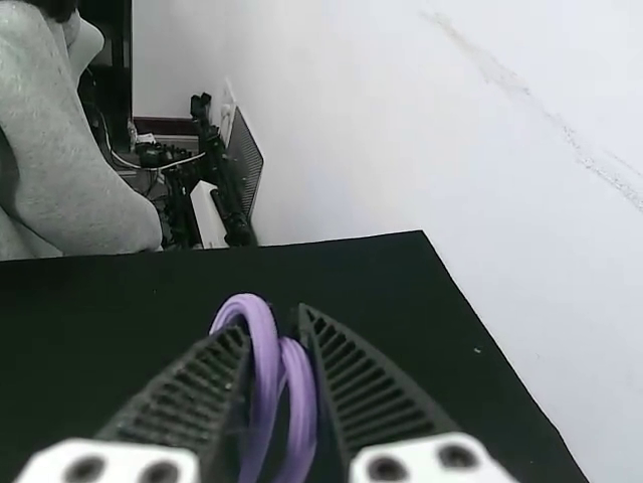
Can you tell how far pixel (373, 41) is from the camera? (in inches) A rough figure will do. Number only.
24
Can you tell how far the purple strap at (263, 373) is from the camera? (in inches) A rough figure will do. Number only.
4
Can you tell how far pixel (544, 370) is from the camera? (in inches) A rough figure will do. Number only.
17
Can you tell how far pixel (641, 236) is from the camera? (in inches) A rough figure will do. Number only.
13
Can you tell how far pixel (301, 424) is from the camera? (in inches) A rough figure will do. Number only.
4
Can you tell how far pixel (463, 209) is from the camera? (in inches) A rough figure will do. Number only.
20
